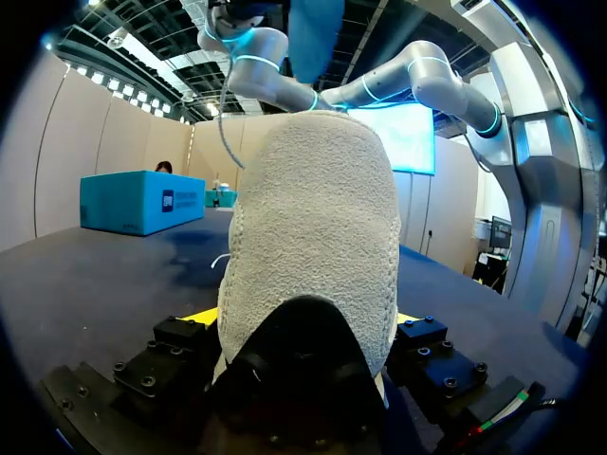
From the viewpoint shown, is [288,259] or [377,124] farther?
[377,124]

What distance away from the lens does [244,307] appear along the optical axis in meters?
0.065

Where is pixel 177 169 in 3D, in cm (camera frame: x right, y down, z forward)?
(-168.0, -85.4, 225.2)

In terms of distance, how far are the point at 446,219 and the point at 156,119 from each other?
3.912 m

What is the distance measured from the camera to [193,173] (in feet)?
7.812

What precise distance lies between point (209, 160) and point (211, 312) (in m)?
2.715

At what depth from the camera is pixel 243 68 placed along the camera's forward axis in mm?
276

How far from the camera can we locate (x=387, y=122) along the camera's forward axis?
4.730 ft

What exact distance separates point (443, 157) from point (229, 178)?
275.7 centimetres

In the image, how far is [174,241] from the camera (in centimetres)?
33.7

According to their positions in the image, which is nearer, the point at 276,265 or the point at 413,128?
the point at 276,265

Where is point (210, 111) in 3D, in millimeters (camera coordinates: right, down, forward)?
(-2738, -3611, 4749)

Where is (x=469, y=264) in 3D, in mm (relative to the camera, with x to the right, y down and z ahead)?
(2394, 469, 2106)

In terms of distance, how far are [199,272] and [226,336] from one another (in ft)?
0.619

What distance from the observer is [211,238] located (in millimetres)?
401

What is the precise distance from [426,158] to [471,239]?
1.750 metres

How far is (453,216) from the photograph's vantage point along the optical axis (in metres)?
2.065

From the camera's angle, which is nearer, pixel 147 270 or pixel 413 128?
pixel 147 270

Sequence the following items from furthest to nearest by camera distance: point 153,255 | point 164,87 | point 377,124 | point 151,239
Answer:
point 164,87, point 377,124, point 151,239, point 153,255

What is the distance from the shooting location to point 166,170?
1.585 m

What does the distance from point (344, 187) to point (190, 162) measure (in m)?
2.936

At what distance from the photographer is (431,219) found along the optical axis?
211.0 centimetres

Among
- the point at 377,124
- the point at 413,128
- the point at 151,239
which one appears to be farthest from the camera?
the point at 377,124
